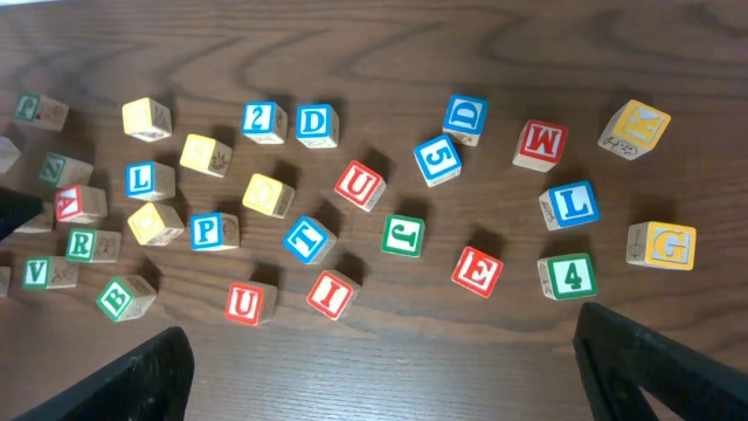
What's the approach distance from the fingertips to the light-wood cube at (154, 222)?

23.3 centimetres

Which way should the end effector shift to line up with the light-wood cube at (154, 222), left or right?

Left

Looking at this frame, should the TCP go left to align with the yellow-faced cube at (206, 153)?

Yes

Forward distance along the gripper's axis, fingertips to the yellow-faced cube at (206, 153)?

26.0 centimetres

